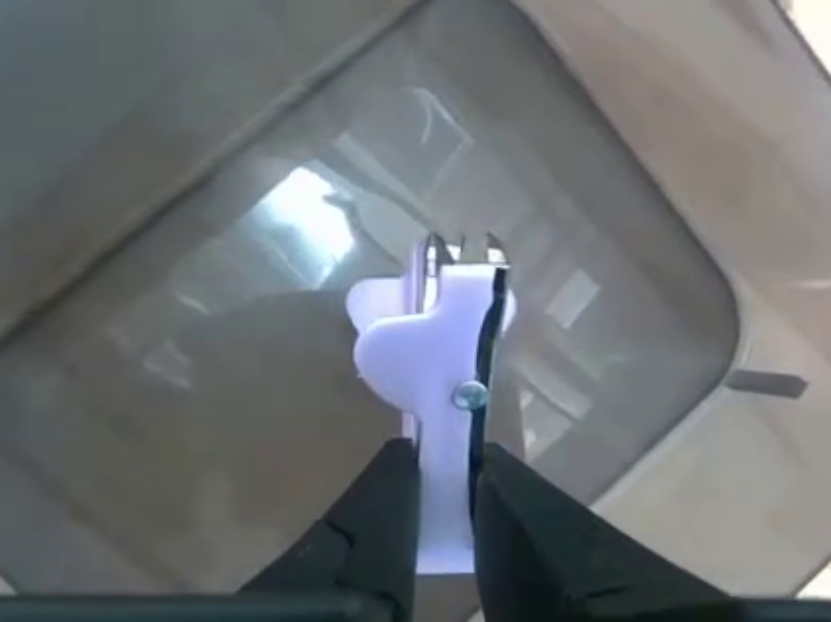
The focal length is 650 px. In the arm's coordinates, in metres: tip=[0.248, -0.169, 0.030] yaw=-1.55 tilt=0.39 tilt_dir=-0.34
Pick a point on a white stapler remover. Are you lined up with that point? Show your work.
White stapler remover: at (422, 365)
Spot straight below the gripper: (402, 437)
Gap right in the picture ≈ -0.006 m (as if seen from straight overhead; perspective puts the point's pixel right of the landing spot)
Gap up in the picture ≈ 0.018 m
Picture right, in the arm's axes = (cos(yaw), sin(yaw)) = (cos(-1.55), sin(-1.55)) = (0.021, -1.000)
Picture up, in the arm's axes = (-sin(yaw), cos(yaw)) = (1.000, 0.021)
Move = gap right × picture right + gap up × picture up = -0.006 × (0.021, -1.000) + 0.018 × (1.000, 0.021) = (0.018, 0.006) m
Goal = tip + move = (0.248, -0.169) + (0.018, 0.006) = (0.266, -0.163) m
Distance to move = √(0.018² + 0.006²) = 0.019 m
Lined up (within 0.02 m)? 0.019 < 0.02, so yes
